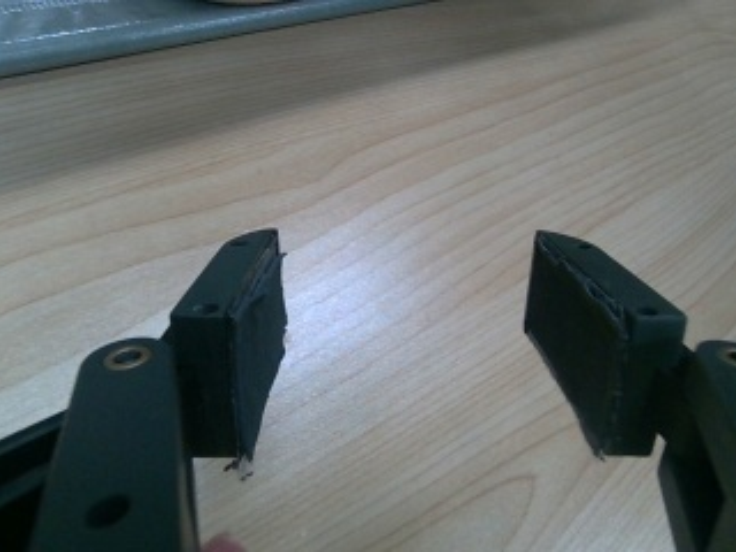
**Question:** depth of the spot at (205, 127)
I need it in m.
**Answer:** approx. 0.180 metres

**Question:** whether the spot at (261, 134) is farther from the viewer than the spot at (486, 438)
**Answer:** yes

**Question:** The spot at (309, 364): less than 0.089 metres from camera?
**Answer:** no

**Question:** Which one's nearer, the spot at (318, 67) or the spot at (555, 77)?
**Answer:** the spot at (318, 67)

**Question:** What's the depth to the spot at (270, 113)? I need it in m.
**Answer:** approx. 0.192 metres

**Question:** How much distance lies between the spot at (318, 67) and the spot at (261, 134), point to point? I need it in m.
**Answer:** approx. 0.048 metres

